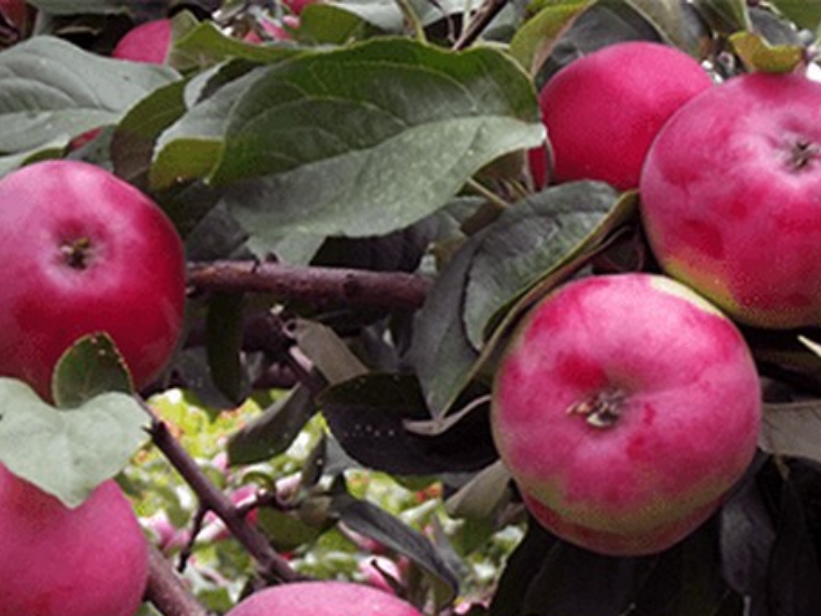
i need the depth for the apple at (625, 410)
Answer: 57 centimetres
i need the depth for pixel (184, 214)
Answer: 66 centimetres
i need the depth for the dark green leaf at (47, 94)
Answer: 70 centimetres
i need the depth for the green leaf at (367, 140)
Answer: 60 centimetres
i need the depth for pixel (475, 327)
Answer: 58 centimetres
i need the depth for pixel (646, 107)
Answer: 62 centimetres
